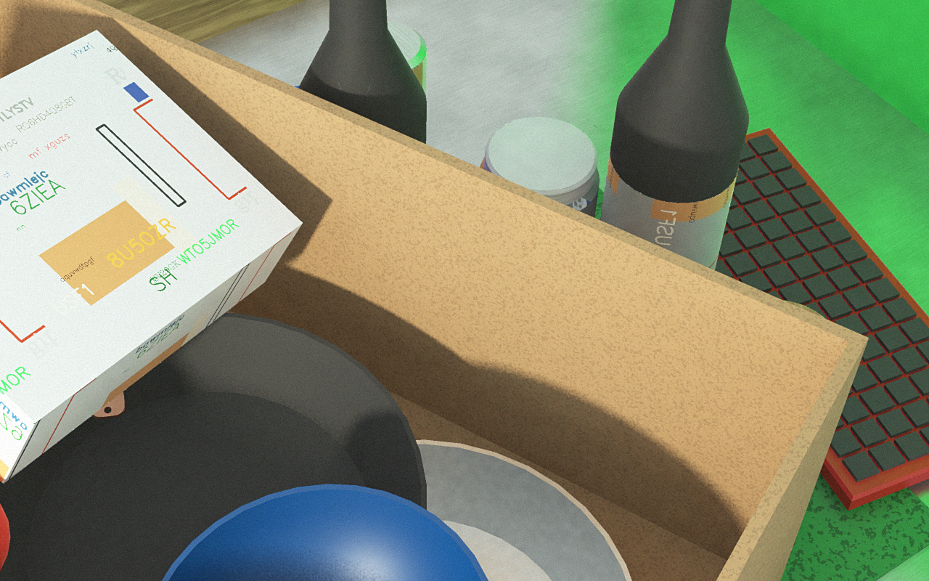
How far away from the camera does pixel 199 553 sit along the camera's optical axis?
2.373 ft

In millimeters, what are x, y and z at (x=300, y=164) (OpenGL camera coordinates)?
(-92, 71, -855)

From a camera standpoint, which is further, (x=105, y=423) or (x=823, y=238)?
(x=823, y=238)

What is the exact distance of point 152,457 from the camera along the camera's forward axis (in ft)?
2.786

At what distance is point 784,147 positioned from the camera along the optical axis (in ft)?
3.632

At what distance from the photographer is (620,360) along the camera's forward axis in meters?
0.818

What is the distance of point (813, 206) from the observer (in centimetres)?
106.4

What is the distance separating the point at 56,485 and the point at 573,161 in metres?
0.354

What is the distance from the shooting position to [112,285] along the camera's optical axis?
0.747 m

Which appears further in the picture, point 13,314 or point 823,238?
point 823,238

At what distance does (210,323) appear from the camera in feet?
2.732

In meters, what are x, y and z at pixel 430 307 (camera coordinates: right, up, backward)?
(-0.020, -0.010, -0.879)

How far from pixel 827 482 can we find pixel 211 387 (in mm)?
376

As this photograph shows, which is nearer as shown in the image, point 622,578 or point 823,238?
point 622,578

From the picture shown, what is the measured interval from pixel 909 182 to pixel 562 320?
40.7 cm

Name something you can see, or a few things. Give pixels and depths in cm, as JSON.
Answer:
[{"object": "box", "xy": [111, 238], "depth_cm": 76.3}]

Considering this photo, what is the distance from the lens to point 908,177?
1.114 metres

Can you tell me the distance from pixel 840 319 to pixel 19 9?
0.550m
